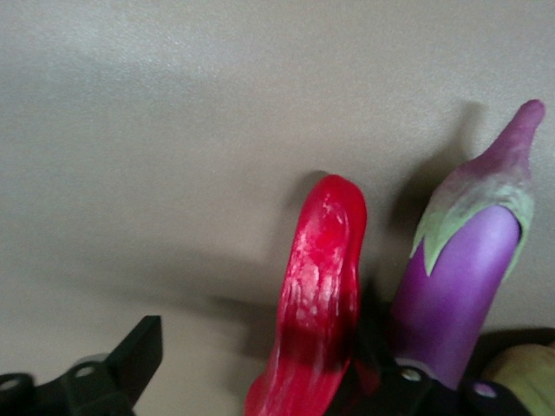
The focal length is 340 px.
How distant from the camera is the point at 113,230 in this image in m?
0.167

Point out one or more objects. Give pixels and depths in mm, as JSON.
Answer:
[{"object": "chili", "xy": [319, 286], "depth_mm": 135}]

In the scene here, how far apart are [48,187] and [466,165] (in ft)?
0.623

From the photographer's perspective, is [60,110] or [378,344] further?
[60,110]

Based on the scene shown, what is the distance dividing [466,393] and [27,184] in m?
0.201

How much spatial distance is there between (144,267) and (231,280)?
4.5 cm

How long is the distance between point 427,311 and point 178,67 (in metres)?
0.144

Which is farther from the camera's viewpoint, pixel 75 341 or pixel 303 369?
pixel 75 341

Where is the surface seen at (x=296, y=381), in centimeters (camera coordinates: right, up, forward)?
(0.7, -7.2, 14.1)

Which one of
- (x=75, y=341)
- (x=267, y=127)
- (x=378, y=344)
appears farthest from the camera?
(x=75, y=341)

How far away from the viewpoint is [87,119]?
15.3 centimetres

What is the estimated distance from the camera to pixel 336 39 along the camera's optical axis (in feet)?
0.453

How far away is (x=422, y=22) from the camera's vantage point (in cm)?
13.4

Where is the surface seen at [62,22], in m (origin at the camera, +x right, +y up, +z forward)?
(-0.094, 0.081, 0.143)

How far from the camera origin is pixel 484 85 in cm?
13.9

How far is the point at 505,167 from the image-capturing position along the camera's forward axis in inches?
4.85

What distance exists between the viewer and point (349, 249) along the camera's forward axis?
0.135 meters

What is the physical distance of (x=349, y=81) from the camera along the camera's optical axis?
0.465 ft
